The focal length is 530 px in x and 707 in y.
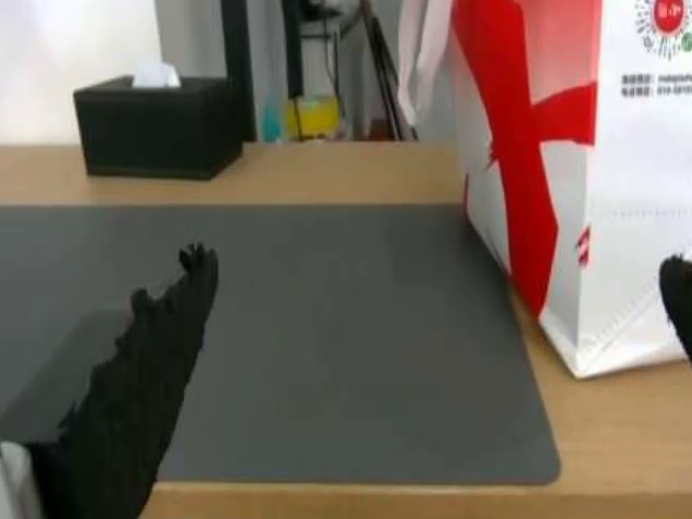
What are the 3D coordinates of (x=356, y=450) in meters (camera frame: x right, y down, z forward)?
(0.008, 0.098, 0.358)

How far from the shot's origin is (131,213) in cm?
68.9

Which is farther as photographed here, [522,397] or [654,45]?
[522,397]

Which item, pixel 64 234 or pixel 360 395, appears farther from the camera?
pixel 64 234

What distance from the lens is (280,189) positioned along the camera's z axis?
746 mm

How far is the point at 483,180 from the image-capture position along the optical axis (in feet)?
1.47

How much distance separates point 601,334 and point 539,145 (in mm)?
116

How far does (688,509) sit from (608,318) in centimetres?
10.8

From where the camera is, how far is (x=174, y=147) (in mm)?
780

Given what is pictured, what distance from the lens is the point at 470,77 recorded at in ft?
1.41

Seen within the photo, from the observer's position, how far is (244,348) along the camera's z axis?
452 mm

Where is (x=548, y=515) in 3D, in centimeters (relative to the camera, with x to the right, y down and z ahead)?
(13.1, 12.4, 32.6)

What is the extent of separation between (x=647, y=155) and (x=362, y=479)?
9.95 inches

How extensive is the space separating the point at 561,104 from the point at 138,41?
796mm

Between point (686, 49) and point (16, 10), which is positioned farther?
point (16, 10)

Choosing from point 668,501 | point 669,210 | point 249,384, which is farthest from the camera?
point 249,384

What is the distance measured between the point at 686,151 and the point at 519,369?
6.64 inches

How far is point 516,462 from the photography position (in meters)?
0.34

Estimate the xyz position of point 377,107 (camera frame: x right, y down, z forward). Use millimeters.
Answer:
(189, -670, 3117)

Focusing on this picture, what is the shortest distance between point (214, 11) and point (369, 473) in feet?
3.19

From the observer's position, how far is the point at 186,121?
0.77 metres

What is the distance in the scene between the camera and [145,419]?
9.6 cm

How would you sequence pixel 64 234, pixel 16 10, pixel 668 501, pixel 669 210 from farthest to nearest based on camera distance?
1. pixel 16 10
2. pixel 64 234
3. pixel 669 210
4. pixel 668 501
